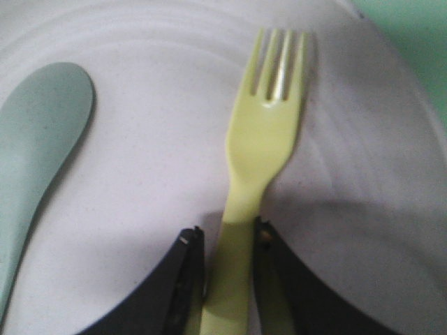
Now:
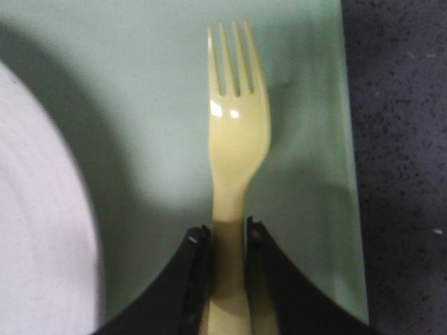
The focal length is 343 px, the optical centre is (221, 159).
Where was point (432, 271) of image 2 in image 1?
out of view
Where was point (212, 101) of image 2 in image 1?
moved
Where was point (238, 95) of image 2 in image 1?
moved
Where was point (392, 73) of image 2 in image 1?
out of view
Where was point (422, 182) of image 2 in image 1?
out of view
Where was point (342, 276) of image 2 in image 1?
out of view
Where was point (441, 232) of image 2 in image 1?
out of view
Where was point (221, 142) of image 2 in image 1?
moved
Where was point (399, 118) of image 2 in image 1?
out of view
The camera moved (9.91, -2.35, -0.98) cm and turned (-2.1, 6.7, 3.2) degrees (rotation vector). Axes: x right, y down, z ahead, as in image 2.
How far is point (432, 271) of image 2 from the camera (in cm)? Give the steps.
In image 1: out of view, so can't triangulate
Depth by eye ≈ 14.0 cm
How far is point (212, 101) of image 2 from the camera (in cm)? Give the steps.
In image 1: it moved, so can't triangulate
Depth by eye ≈ 12.5 cm
